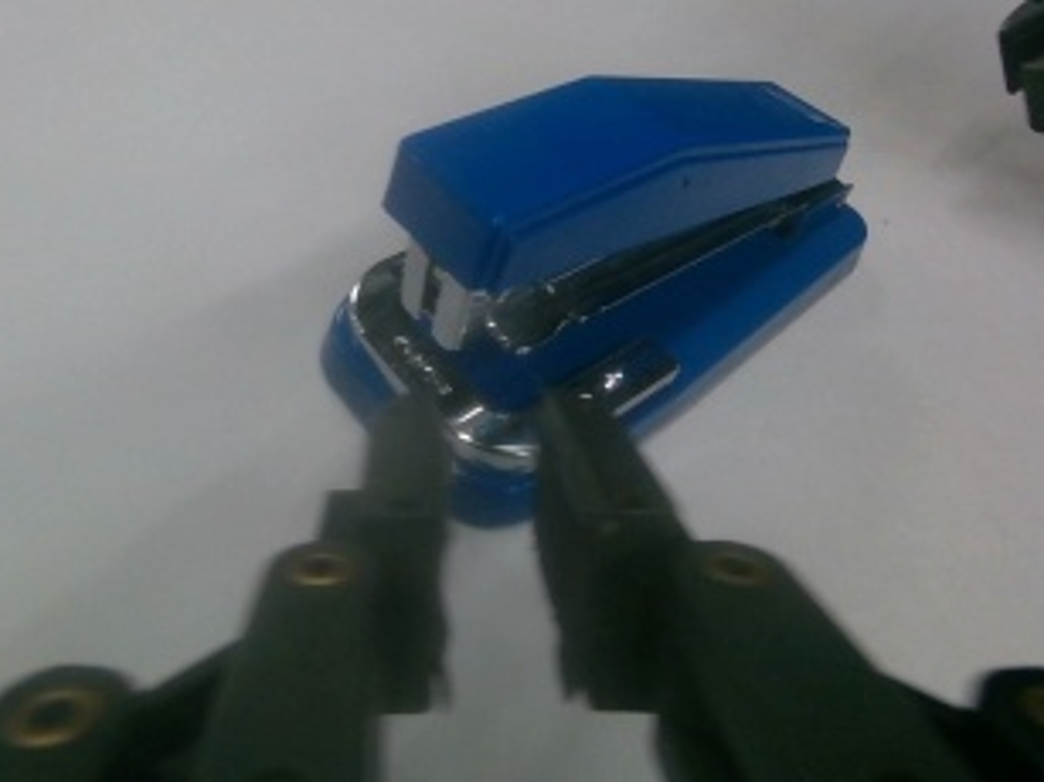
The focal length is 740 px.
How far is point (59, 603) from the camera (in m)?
0.118
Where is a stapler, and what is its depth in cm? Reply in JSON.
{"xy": [624, 212], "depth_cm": 11.2}
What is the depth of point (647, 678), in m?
0.075
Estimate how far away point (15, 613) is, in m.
0.116
